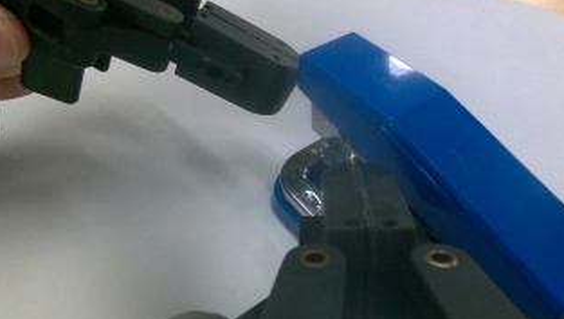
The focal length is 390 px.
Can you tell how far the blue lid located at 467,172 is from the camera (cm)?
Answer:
around 9.1 centimeters
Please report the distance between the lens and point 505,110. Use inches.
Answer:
around 7.0 inches
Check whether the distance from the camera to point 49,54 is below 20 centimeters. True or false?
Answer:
true
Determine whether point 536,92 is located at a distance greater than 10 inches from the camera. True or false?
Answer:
false
